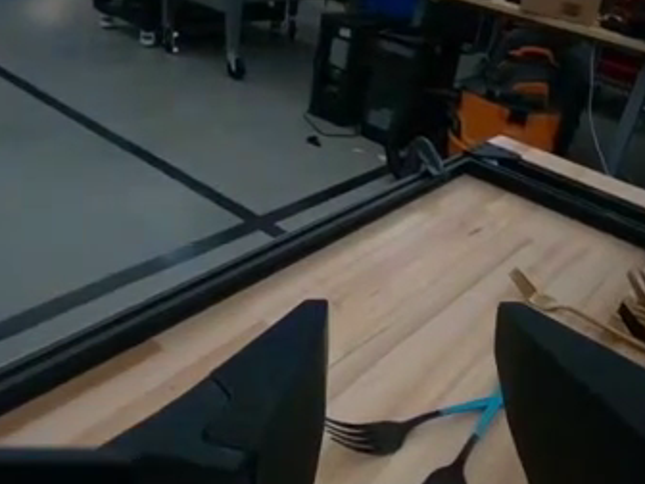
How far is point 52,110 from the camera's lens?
2.927 metres

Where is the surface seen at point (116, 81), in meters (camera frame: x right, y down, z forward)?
(-1.103, -0.863, 3.386)

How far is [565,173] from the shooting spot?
81.8cm

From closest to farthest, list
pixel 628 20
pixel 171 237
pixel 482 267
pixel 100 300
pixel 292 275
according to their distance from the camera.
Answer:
pixel 292 275
pixel 482 267
pixel 100 300
pixel 171 237
pixel 628 20

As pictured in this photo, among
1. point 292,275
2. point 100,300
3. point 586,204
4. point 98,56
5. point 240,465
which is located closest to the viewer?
point 240,465

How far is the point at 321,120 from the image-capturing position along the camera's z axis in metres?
3.333

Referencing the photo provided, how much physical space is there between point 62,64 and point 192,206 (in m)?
1.720

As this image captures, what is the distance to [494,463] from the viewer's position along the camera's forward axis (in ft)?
1.319

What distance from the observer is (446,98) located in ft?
9.801

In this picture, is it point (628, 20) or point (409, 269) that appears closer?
point (409, 269)

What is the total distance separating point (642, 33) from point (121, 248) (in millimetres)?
2189

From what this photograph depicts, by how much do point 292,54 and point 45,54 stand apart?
5.177 ft

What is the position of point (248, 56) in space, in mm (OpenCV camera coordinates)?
(-487, -1233, 4141)

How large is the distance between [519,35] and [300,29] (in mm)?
2450

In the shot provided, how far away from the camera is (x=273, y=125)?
10.424 feet

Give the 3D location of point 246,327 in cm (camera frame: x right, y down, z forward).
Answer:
(-5.8, 6.6, 48.9)

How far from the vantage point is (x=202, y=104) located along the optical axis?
3264mm

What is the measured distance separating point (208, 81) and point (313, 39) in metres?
1.394

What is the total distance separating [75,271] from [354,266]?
1.522m

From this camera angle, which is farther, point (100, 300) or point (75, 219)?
point (75, 219)

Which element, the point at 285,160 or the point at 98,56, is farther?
the point at 98,56

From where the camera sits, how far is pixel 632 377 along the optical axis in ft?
0.241

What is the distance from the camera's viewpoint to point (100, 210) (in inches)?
87.78
